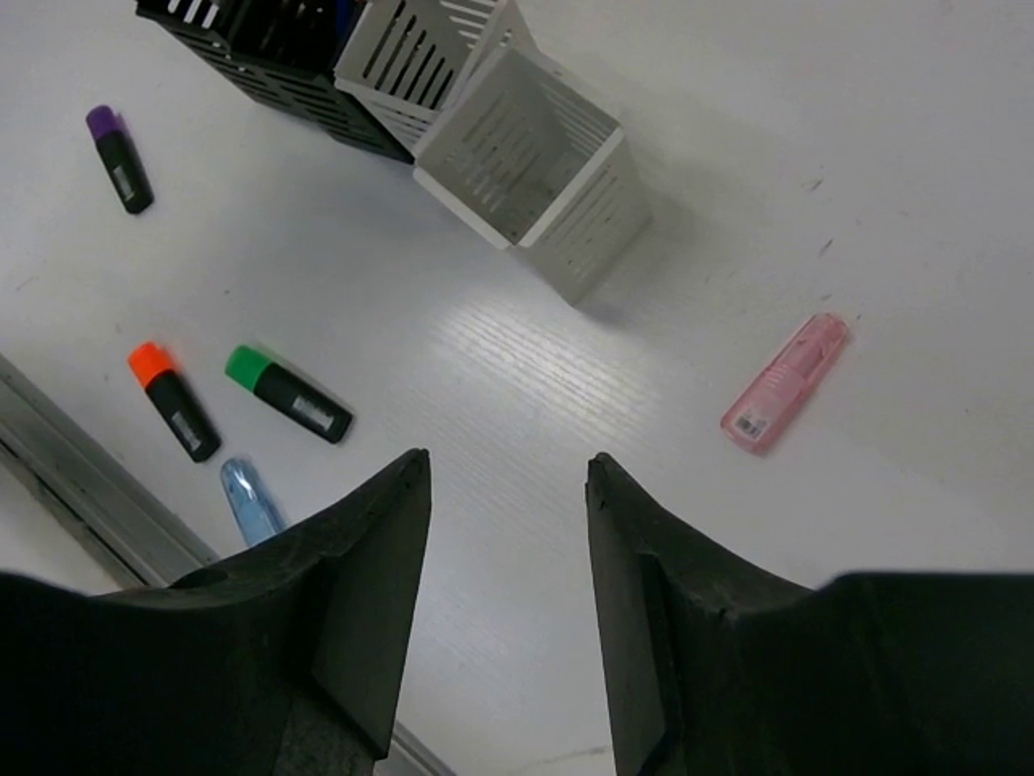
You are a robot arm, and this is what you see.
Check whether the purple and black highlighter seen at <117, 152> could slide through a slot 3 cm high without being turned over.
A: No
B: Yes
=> B
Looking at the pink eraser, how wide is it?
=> 2.5 cm
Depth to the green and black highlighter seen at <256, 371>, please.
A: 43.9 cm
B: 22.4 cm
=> A
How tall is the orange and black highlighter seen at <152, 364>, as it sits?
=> 1.6 cm
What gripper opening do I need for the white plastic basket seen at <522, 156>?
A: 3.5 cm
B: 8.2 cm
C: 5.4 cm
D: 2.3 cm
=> B
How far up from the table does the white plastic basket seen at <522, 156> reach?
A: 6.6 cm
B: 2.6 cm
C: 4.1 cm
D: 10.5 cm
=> D
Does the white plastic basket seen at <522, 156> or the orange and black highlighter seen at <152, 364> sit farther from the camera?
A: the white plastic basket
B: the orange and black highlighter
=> B
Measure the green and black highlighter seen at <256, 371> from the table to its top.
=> 1.6 cm
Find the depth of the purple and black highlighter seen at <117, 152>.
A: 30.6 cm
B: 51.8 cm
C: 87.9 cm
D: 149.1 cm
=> B
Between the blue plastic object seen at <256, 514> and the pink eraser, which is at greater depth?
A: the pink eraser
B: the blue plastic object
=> B
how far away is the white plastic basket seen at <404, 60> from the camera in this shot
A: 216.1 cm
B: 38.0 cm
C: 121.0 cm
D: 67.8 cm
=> B
